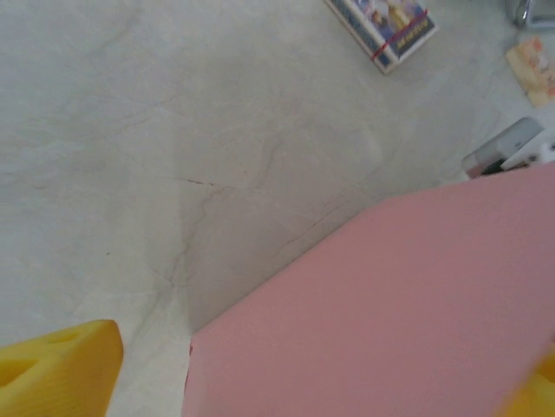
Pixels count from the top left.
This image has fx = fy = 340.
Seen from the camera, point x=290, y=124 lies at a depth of 9.9 in.
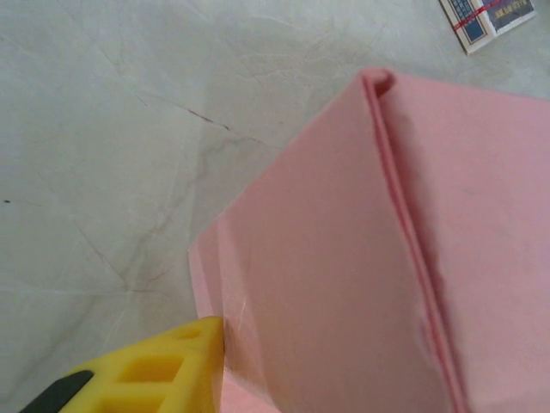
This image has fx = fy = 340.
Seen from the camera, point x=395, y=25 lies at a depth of 7.4 in.
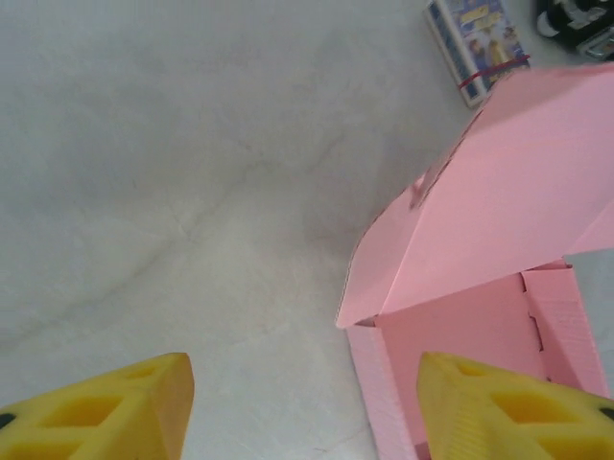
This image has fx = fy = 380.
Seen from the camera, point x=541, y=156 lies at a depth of 5.5 in.
